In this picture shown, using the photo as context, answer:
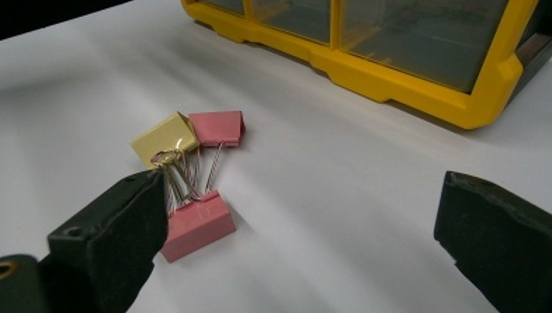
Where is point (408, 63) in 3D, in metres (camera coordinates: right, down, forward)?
(0.098, -0.069, 0.228)

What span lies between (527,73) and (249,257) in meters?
0.22

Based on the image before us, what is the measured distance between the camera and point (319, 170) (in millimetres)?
204

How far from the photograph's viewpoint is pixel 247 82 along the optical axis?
295 millimetres

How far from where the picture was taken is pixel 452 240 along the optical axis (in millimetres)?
89

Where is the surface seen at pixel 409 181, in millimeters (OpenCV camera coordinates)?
(82, 16, 190)

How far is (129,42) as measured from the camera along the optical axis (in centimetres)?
40.5

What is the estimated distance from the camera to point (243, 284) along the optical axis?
15.6 cm

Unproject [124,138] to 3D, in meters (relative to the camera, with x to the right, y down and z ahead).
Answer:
(-0.129, -0.015, 0.256)

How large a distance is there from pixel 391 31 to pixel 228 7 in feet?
0.70

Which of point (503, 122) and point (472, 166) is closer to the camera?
point (472, 166)

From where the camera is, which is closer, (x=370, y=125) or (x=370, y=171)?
(x=370, y=171)

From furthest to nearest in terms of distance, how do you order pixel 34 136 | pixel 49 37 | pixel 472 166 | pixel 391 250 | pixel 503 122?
1. pixel 49 37
2. pixel 34 136
3. pixel 503 122
4. pixel 472 166
5. pixel 391 250

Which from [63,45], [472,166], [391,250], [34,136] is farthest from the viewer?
[63,45]

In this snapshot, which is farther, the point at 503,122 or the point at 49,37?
the point at 49,37

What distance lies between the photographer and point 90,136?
0.26 m

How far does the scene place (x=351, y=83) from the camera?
0.849 feet

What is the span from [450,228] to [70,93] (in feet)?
1.21

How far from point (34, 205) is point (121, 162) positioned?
6.4 centimetres

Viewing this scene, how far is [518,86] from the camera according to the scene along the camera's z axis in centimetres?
21.3

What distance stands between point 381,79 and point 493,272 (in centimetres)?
18.3

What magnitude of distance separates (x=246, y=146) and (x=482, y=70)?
0.524ft

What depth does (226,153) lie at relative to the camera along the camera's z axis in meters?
0.23
